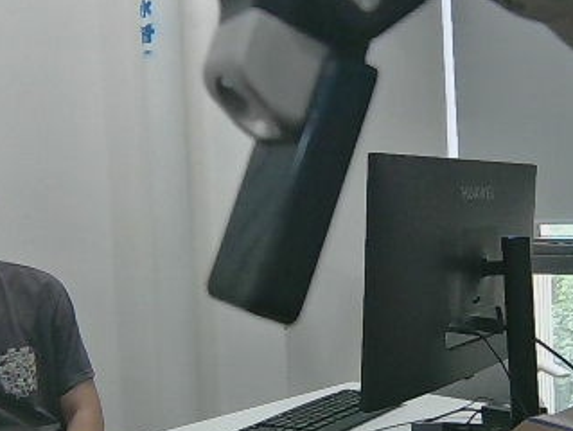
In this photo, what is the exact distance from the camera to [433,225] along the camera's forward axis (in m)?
1.091

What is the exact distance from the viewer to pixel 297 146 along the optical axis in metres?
0.121

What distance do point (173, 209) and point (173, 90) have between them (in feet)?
1.166

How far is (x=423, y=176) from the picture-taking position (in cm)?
106.9

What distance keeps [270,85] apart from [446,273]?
3.383 ft

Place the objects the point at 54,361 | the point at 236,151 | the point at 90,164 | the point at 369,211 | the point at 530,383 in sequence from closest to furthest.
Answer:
the point at 369,211 < the point at 530,383 < the point at 54,361 < the point at 236,151 < the point at 90,164

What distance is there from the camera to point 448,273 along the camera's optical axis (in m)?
1.127

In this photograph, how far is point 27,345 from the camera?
5.551 feet

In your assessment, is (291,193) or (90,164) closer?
(291,193)

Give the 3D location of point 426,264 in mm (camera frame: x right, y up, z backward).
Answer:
(184, -65, -1081)

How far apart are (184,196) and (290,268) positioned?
8.147ft

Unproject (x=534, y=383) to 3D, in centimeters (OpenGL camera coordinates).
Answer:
(34.4, -23.3, -112.4)

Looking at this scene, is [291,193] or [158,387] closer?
[291,193]

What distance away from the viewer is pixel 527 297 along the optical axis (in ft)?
3.718

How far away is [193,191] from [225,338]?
462 millimetres

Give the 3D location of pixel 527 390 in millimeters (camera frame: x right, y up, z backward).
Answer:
(333, -243, -1121)

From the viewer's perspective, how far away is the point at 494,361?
49.29 inches

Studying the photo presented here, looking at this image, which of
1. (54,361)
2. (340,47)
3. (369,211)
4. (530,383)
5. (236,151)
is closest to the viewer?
(340,47)

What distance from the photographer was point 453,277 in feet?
3.743

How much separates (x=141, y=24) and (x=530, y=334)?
5.922ft

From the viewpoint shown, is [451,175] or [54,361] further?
[54,361]

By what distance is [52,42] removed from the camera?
2607mm

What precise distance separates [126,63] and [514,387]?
6.361ft
